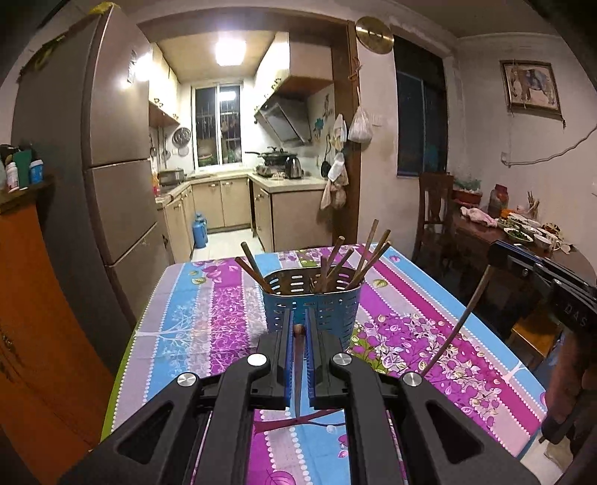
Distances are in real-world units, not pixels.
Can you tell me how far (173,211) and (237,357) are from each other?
168.6 cm

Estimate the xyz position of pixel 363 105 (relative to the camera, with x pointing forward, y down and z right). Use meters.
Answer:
(1.280, -1.018, 0.452)

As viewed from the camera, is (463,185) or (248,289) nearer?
(248,289)

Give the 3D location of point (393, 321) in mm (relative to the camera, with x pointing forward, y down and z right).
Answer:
(440, 142, 202)

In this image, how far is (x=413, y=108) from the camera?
1474mm

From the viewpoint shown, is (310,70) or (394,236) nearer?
(310,70)

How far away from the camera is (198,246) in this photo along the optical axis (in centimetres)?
267.2

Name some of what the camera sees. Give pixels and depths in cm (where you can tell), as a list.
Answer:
- blue perforated holder (313, 310)
- worktop (209, 321): 45.0 cm
- dark chopstick (297, 369)

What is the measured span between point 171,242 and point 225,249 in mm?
1033

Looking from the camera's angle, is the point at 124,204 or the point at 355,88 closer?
the point at 124,204

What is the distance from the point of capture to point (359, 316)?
459 millimetres

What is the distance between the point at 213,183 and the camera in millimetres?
2800

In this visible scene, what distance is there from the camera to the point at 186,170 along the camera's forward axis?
2.923m

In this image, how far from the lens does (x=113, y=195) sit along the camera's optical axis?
2.060 ft

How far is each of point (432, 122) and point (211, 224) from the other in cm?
294.1

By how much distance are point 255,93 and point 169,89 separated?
122.4 cm

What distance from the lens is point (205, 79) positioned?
2.432 meters

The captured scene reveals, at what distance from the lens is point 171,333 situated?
406 mm
